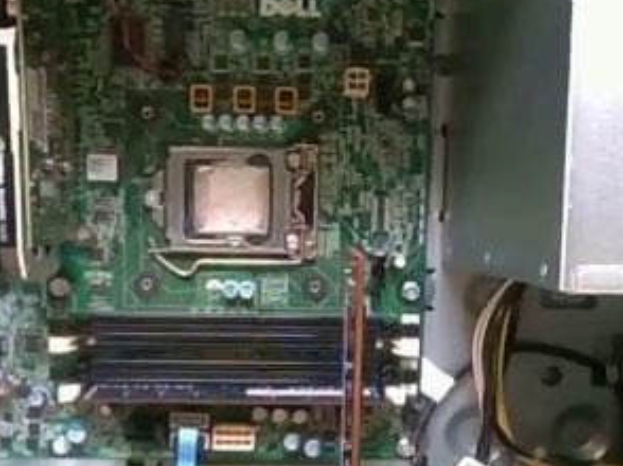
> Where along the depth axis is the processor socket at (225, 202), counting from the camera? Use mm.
Somewhere near 367 millimetres.
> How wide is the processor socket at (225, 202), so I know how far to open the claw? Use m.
I'd estimate 0.046 metres.
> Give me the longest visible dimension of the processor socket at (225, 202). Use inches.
around 2.9 inches
